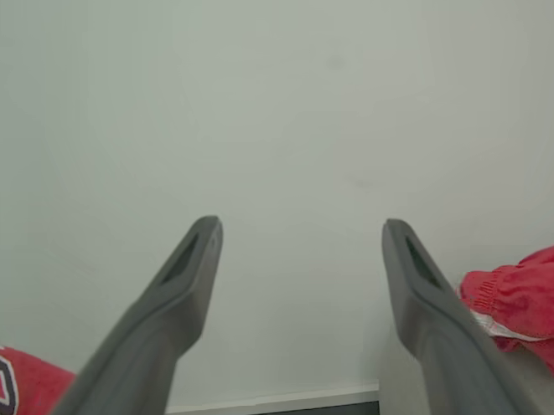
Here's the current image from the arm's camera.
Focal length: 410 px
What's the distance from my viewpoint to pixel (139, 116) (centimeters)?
56.4 centimeters.
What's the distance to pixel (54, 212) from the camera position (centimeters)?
62.5 centimeters.
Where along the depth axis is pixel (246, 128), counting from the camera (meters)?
0.557 meters.
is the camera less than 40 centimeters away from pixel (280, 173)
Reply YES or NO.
NO.
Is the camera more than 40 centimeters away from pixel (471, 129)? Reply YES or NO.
YES.
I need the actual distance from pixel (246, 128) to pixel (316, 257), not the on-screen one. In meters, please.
0.215 meters.
